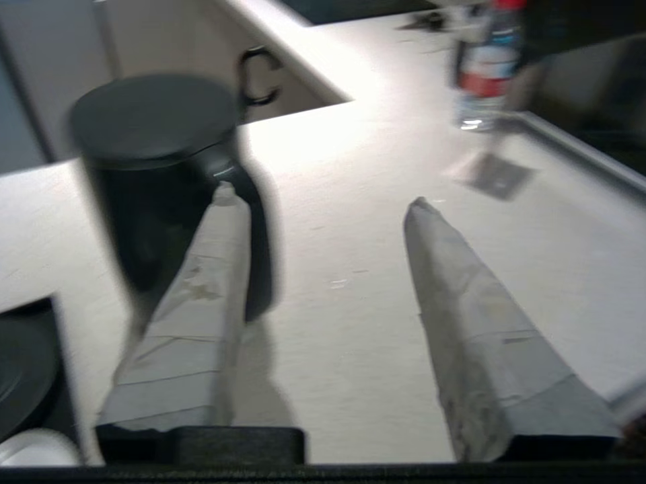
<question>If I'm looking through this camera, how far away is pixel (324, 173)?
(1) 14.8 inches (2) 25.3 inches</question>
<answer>(2)</answer>
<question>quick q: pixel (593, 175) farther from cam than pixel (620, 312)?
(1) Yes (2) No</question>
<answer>(1)</answer>
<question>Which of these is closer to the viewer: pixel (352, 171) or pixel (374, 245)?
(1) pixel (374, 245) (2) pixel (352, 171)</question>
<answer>(1)</answer>
